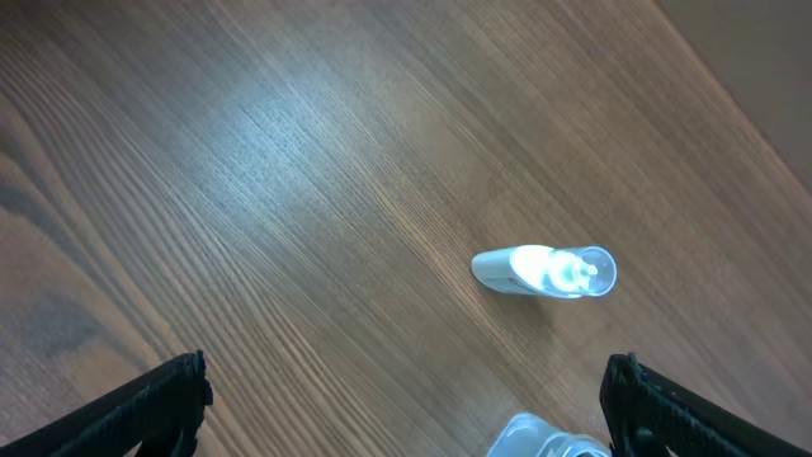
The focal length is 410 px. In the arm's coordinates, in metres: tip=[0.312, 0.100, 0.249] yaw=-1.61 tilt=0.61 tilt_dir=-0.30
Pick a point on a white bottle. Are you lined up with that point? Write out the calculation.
White bottle: at (528, 271)
Spot straight below the gripper: (350, 308)
Gap right in the image ≈ 0.116 m
Gap up in the image ≈ 0.031 m
Image right, in the arm's axes = (cos(yaw), sin(yaw)) = (cos(-1.61), sin(-1.61)) = (-0.039, -0.999)
Image up, in the arm's axes = (-sin(yaw), cos(yaw)) = (0.999, -0.039)
Move = gap right × image right + gap up × image up = 0.116 × (-0.039, -0.999) + 0.031 × (0.999, -0.039) = (0.026, -0.117) m
Goal = tip + move = (0.312, 0.100) + (0.026, -0.117) = (0.338, -0.017) m
Distance to move = √(0.026² + (-0.117)²) = 0.120 m
Lined up (within 0.02 m)? 0.120 ≥ 0.02, so no
